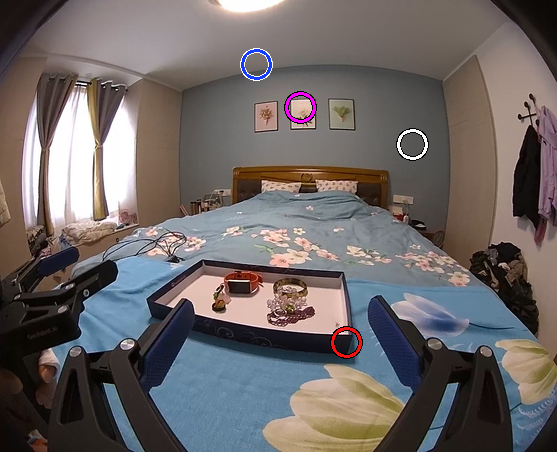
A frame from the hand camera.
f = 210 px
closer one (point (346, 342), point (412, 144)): point (346, 342)
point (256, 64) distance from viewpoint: 1.93 m
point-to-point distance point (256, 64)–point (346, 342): 2.86 m
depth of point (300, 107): 2.13 m
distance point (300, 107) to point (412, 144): 1.36 m
